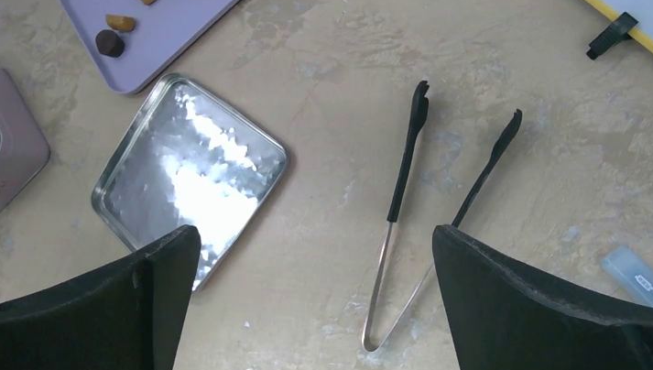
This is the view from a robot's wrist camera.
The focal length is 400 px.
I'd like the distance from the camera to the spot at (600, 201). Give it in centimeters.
32.0 cm.
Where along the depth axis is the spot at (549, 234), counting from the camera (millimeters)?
326 mm.
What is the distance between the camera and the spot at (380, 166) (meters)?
0.375 m.
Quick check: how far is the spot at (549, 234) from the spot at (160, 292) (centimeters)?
31.4 cm.
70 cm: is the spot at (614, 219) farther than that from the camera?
No.
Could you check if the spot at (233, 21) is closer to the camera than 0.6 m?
Yes.
